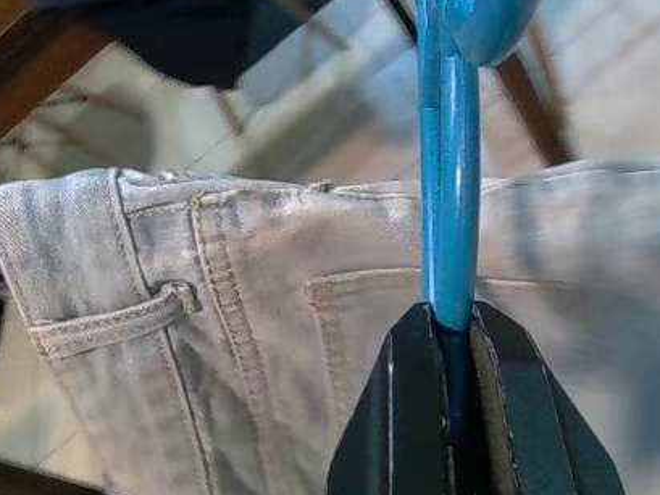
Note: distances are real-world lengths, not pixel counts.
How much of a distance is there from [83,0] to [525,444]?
680mm

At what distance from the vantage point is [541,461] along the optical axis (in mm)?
69

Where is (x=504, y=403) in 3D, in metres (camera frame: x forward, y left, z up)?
(0.075, -0.021, -0.018)

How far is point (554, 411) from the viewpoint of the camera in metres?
0.075

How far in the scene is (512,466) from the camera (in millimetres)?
69

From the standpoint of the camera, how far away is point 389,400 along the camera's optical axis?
3.11 inches

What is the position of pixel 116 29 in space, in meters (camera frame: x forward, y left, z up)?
(0.683, 0.214, 0.221)

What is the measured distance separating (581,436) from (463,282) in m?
0.028

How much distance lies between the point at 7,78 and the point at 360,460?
0.767 m

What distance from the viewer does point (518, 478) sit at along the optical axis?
67 mm

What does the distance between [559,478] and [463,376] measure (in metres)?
0.024

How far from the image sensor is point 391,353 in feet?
0.285

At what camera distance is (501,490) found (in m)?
0.070

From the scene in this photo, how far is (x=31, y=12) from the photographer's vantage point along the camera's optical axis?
69.7 cm

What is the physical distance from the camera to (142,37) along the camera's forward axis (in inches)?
27.26

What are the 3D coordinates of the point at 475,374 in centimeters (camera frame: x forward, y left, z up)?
(8.7, -2.0, -1.7)
